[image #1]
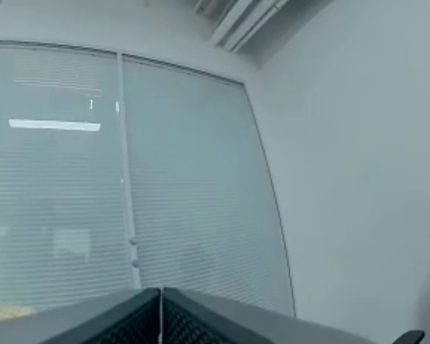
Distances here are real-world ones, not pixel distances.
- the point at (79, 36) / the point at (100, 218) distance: 121.7 cm
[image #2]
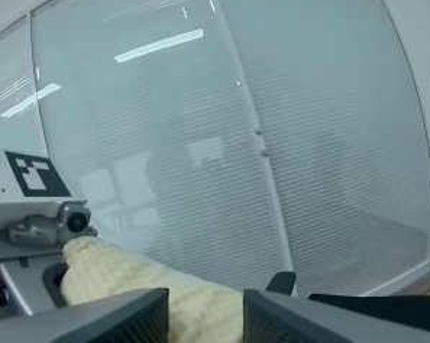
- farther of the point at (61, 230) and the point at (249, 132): the point at (249, 132)
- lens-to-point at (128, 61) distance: 102.7 cm
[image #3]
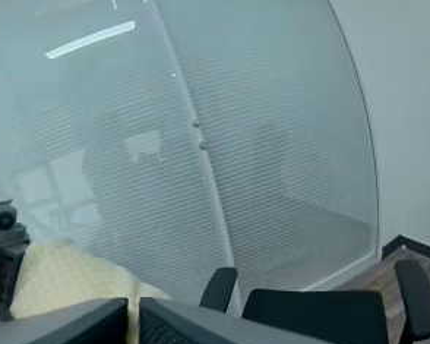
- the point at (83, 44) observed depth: 87.2 cm
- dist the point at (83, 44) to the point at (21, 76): 36.4 cm
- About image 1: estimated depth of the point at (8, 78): 86.0 cm
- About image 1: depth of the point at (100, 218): 94.2 cm
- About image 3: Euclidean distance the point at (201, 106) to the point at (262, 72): 37.4 cm
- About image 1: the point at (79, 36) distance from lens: 120.0 cm
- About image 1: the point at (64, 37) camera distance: 113.2 cm
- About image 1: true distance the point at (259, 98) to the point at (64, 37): 160.9 cm
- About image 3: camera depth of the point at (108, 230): 95.3 cm
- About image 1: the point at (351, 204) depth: 137.2 cm
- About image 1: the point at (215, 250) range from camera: 124.0 cm
